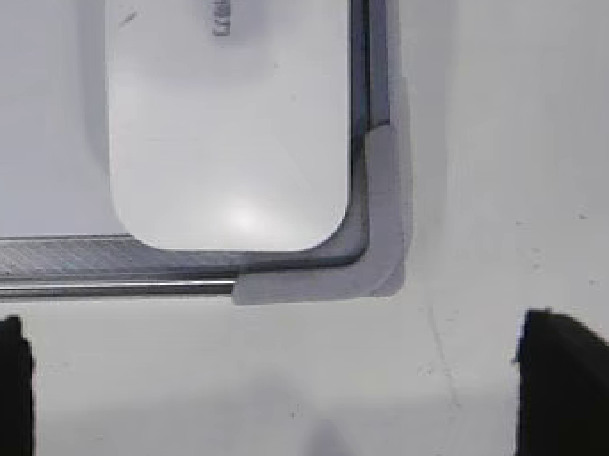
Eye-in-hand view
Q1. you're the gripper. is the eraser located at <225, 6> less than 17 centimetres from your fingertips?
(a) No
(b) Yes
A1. (b) Yes

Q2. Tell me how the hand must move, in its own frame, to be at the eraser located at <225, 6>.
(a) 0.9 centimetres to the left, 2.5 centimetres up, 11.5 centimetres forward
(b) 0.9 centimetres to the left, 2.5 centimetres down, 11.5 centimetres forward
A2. (a) 0.9 centimetres to the left, 2.5 centimetres up, 11.5 centimetres forward

